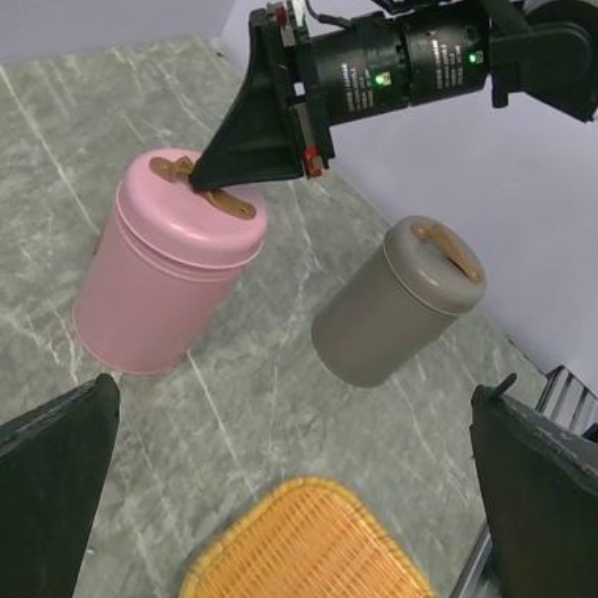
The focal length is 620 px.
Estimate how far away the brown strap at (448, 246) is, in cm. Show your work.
Real size ≈ 7.6 cm
Edge pixels: (418, 222), (481, 272)
Size in the image = √((481 − 418)² + (272 − 222)²) = 80 px
Distance from the camera = focal length × real size ÷ size in the image = 620 × 7.6 ÷ 80 = 58.9 cm
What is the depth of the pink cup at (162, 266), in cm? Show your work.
Real size ≈ 9.8 cm
Edge pixels: (104, 232), (220, 300)
Size in the image = √((220 − 104)² + (300 − 232)²) = 134 px
Distance from the camera = focal length × real size ÷ size in the image = 620 × 9.8 ÷ 134 = 45.3 cm
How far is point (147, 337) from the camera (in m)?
0.488
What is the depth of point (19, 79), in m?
0.655
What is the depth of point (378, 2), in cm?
36.9
